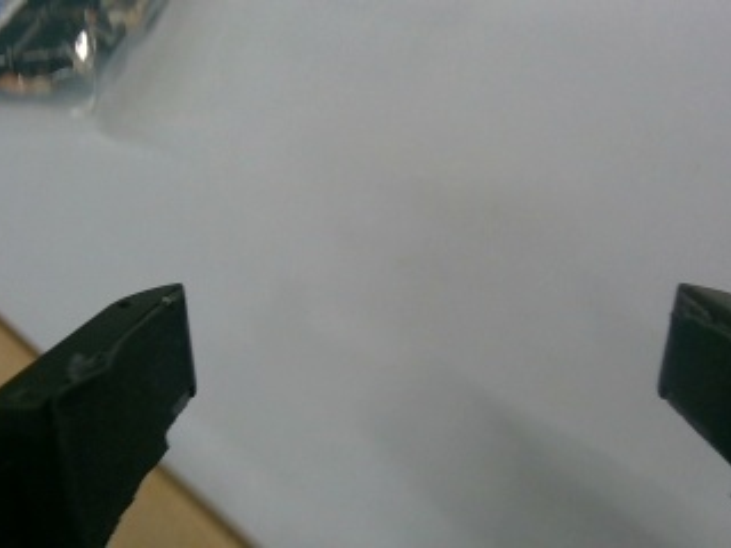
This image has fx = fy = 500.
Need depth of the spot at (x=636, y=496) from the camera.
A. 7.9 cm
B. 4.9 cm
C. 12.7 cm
C
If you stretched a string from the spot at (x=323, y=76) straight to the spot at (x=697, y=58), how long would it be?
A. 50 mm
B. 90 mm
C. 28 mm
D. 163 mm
D
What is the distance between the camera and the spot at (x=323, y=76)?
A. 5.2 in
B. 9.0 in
B
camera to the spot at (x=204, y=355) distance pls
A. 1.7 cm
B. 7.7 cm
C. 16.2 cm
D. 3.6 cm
C
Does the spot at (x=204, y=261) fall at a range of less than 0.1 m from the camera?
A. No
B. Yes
A
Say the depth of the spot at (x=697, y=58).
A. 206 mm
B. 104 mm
A
